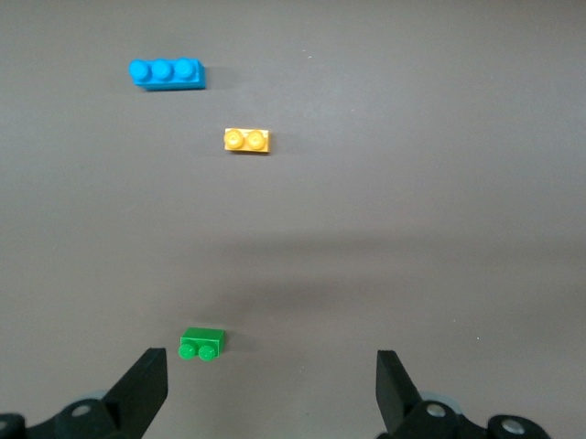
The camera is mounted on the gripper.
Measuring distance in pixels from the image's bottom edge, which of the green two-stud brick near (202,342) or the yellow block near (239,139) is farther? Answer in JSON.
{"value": "the yellow block"}
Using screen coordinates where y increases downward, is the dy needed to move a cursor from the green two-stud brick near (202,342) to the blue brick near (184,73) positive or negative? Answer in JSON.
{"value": "negative"}
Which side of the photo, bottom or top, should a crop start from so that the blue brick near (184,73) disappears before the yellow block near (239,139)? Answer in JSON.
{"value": "top"}
